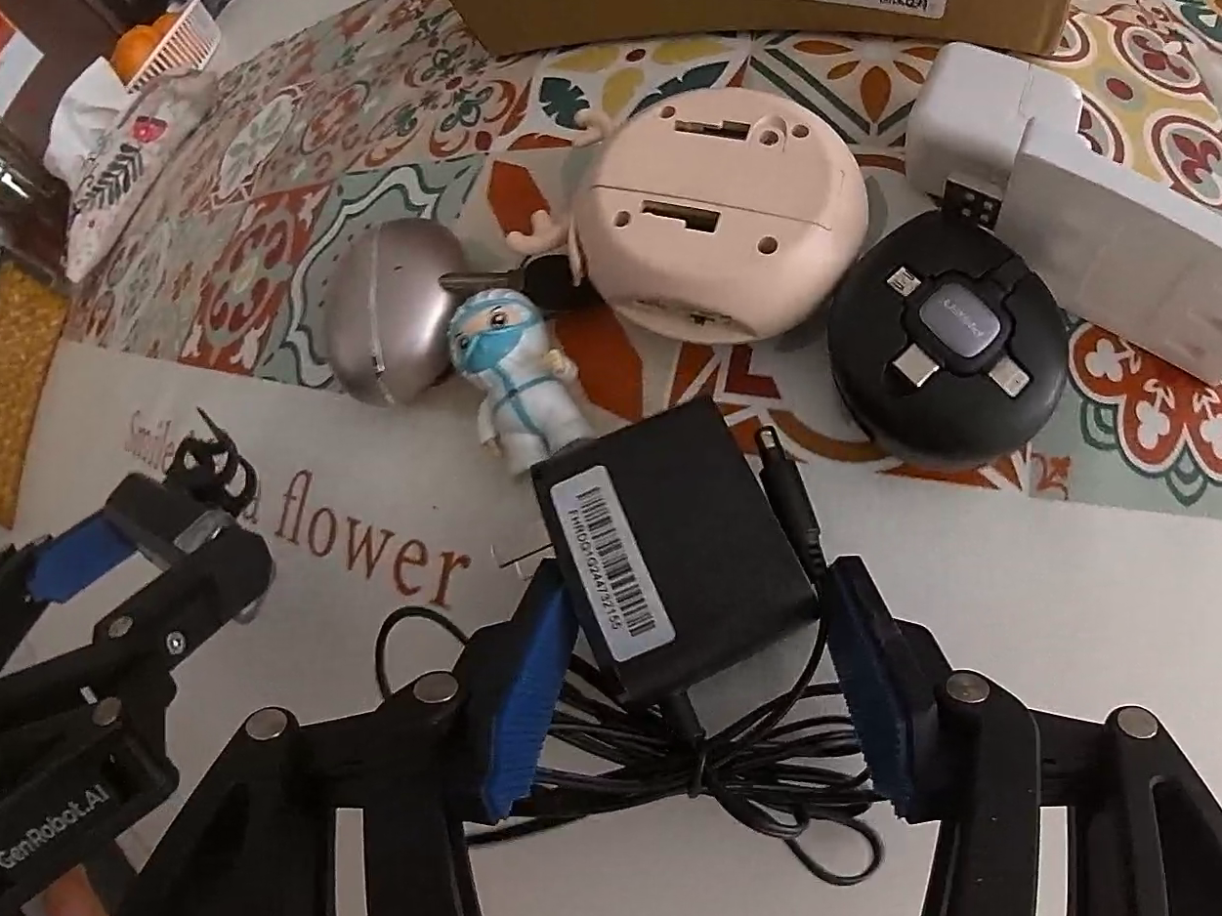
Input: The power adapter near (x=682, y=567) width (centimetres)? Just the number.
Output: 4.1
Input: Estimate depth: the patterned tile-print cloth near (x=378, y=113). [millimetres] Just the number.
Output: 239
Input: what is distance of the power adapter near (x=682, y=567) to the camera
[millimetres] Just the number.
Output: 108
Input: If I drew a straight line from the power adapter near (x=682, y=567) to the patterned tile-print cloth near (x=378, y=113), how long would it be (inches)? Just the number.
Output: 10.6
